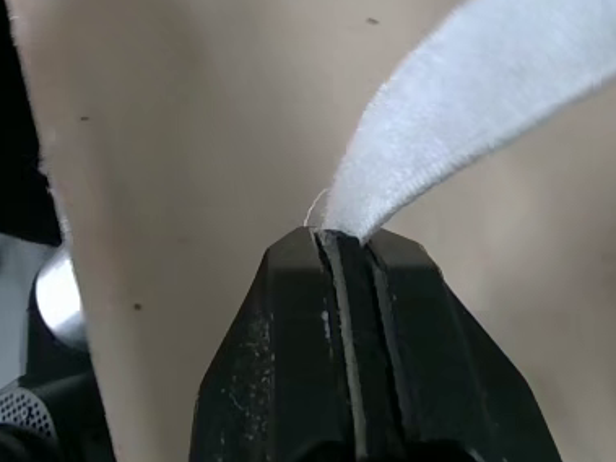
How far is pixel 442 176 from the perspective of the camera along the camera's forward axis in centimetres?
8.1

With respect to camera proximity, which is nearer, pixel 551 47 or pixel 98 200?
pixel 551 47

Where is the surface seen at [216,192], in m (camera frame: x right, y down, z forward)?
(-0.024, -0.010, 0.165)

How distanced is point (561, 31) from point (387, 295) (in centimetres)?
3.8

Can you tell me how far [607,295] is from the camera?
0.12 m

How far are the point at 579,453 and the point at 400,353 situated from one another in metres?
0.07

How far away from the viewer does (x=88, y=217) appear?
0.18m

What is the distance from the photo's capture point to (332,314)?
0.225 ft

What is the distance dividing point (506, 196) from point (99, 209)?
0.372 feet

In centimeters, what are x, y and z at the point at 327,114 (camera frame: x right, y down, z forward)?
(0.5, -2.9, 15.6)

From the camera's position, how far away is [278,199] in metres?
0.16

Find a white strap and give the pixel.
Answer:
[525,67]

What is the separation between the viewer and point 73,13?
21.1 cm

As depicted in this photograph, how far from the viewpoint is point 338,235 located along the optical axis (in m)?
0.08

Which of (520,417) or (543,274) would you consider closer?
(520,417)

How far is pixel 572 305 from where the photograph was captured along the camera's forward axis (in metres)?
0.12

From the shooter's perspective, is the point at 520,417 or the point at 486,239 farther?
the point at 486,239

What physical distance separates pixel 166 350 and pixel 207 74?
0.08m
